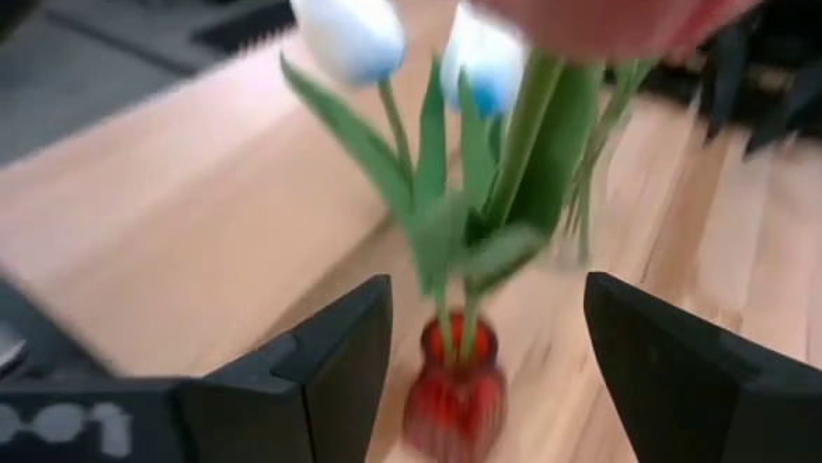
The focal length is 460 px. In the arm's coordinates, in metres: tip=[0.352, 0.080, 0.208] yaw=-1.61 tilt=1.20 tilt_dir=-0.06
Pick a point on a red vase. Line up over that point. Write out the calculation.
Red vase: at (456, 401)
Where the gripper would land: (471, 426)
Gap right in the image ≈ -0.002 m
Gap up in the image ≈ 0.044 m
Image right, in the arm's axes = (cos(yaw), sin(yaw)) = (cos(-1.61), sin(-1.61)) = (-0.039, -0.999)
Image up, in the arm's axes = (-sin(yaw), cos(yaw)) = (0.999, -0.039)
Move = gap right · image right + gap up · image up = -0.002 · (-0.039, -0.999) + 0.044 · (0.999, -0.039) = (0.044, 0.000) m
New position = tip + move = (0.352, 0.080) + (0.044, 0.000) = (0.396, 0.080) m
Distance to move = √(0.044² + 0.000²) = 0.044 m
Lined up already (within 0.02 m)? 0.044 ≥ 0.02, so no
